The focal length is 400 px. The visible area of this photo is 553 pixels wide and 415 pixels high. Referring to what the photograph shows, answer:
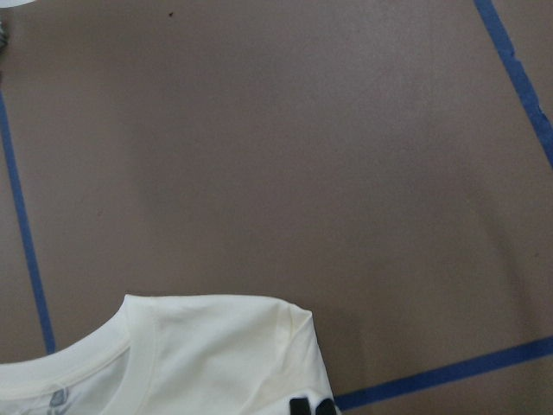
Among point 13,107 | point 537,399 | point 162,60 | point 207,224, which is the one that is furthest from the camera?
point 13,107

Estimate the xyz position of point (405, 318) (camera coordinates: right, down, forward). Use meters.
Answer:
(0.084, 0.074, 0.262)

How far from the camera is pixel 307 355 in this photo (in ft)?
0.84

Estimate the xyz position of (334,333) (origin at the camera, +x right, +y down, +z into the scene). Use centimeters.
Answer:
(3.9, 8.6, 27.2)

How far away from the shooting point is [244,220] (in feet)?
0.98

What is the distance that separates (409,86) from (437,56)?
27mm

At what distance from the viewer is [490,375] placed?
0.806ft

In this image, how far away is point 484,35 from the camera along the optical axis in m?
0.27

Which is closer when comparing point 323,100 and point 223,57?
point 323,100

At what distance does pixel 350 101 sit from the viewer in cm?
28.6

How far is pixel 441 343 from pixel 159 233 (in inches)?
8.57

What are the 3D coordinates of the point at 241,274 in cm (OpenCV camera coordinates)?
(-2.7, 5.0, 29.4)

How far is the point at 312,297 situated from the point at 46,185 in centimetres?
25.0

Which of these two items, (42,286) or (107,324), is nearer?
(107,324)

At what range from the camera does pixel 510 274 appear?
0.25 m

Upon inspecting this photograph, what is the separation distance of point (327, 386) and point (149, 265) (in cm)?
16.1

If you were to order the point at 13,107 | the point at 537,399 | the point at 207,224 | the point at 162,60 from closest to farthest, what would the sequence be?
the point at 537,399 < the point at 207,224 < the point at 162,60 < the point at 13,107

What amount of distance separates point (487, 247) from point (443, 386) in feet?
0.30

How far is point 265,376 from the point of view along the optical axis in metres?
0.27

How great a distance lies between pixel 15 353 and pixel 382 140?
344 millimetres

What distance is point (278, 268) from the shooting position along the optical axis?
0.29m

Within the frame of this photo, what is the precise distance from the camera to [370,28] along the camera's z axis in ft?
0.94

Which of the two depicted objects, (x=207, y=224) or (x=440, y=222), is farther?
(x=207, y=224)
